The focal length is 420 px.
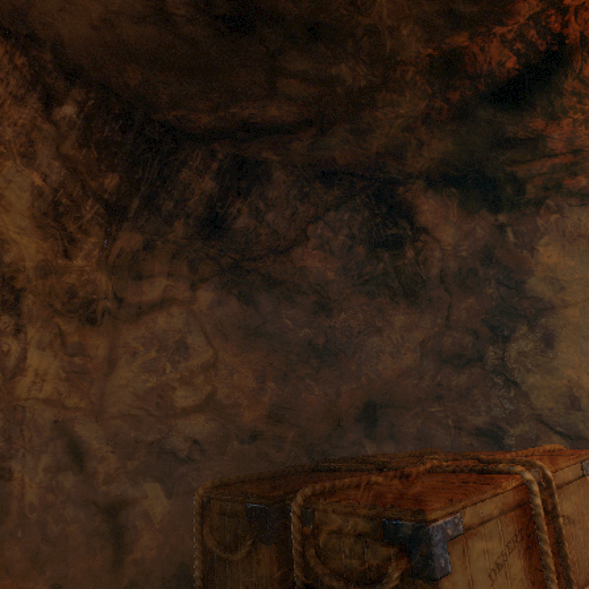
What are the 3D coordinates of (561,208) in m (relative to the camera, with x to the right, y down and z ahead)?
(4.06, -1.29, 6.03)

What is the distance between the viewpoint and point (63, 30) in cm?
347

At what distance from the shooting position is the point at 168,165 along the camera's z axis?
15.2 feet

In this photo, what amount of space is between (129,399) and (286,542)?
3492 mm

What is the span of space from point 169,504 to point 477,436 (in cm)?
462

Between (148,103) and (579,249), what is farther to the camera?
(579,249)

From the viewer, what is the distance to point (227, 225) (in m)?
5.38

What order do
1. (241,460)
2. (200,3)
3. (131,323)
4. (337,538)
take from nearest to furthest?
(337,538) < (200,3) < (131,323) < (241,460)

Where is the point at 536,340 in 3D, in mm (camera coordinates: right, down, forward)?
(3816, 729, 6205)

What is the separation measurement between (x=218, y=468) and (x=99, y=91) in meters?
4.40

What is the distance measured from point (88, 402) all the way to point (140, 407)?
636 mm

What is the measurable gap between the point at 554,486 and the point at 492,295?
493cm

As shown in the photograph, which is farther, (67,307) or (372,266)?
(372,266)

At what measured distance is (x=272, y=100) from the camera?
168 inches

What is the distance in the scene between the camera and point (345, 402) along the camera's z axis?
5.94 metres

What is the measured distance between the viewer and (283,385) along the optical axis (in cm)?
571

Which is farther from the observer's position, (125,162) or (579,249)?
(579,249)

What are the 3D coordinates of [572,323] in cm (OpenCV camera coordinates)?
(429, 45, 603)

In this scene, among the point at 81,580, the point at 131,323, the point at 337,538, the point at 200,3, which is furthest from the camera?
the point at 131,323

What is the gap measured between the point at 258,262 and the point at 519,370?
14.4ft

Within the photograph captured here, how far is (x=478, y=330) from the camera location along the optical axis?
6.83 m

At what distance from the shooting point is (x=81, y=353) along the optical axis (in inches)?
180

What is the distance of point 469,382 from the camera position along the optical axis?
22.4 ft
